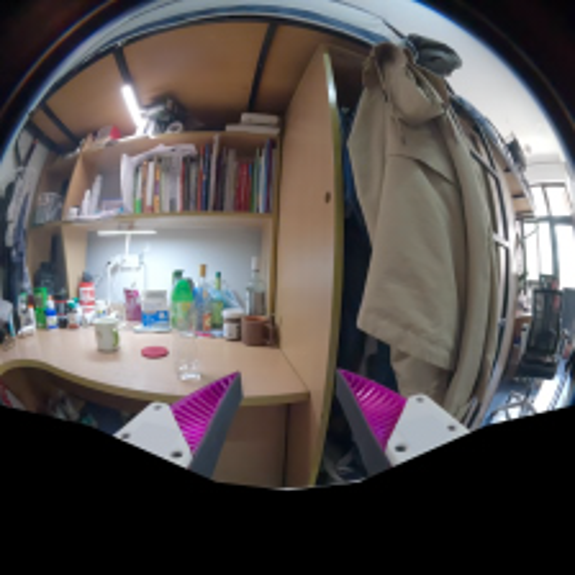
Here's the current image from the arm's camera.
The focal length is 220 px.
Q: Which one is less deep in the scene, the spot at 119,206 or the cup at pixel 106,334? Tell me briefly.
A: The cup at pixel 106,334 sits closer.
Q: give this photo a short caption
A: cluttered wooden desk beside a hanging coat
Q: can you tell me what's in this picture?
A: a fisheye view from a gripper with pink-ribbed fingers, showing a wooden desk with mugs and bottles, a shelf of books above it, and a beige coat hanging to the right.
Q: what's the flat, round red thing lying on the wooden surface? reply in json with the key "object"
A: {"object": "coaster"}
